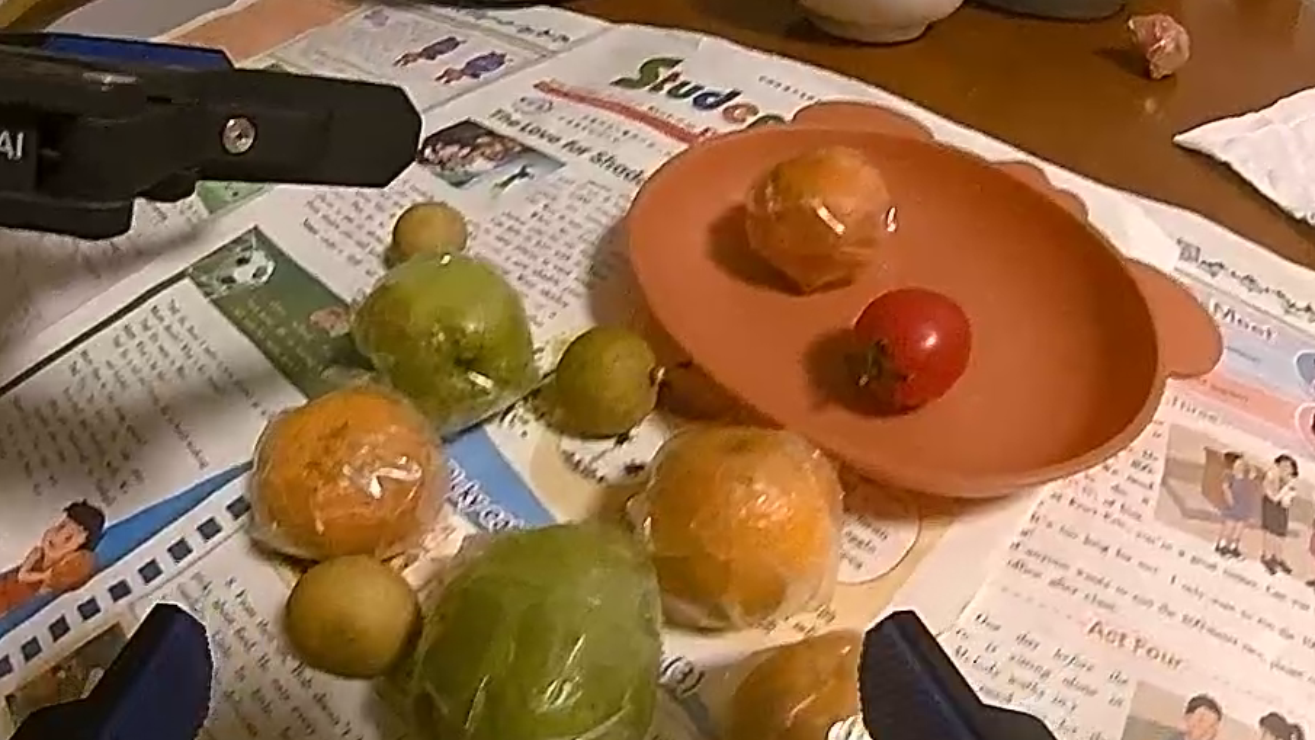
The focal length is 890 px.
Query: If the arm carries something sideways from the wrapped green fruit at [538, 662] to the tomato at [908, 349], which direction does it move across the picture, right or left?
Result: Right
Query: Suppose you trimmed away the left half of the picture. Would most of the plate at [1054, 429] remain?
Result: Yes
Query: If this photo were printed on thin paper and viewed through the back against a light, would the wrapped green fruit at [538, 662] appear to the right or left of the orange at [741, 524]?
Result: Right
Query: Suppose the lens faces north horizontally: is the tomato at [908, 349] more to the west or east of the image centre?
Result: East
Query: Which of the wrapped green fruit at [538, 662] or the orange at [741, 524] would a wiper moving downward from the image's top border reach sooner?
Result: The orange
